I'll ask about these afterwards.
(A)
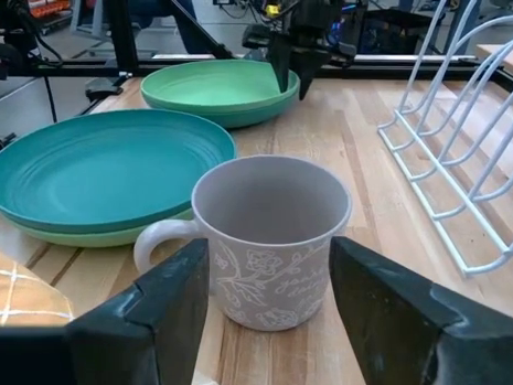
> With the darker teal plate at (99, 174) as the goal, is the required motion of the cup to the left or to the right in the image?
left
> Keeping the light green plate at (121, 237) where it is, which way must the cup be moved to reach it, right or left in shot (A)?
left
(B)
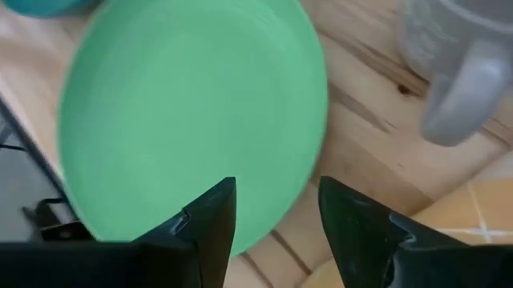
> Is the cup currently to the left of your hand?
no
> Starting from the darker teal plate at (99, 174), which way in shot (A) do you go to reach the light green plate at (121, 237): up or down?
down
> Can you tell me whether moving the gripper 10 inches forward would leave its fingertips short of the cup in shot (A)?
no
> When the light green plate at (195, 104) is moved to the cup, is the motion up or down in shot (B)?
up
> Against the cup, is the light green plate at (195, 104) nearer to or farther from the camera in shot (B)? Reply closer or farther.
farther
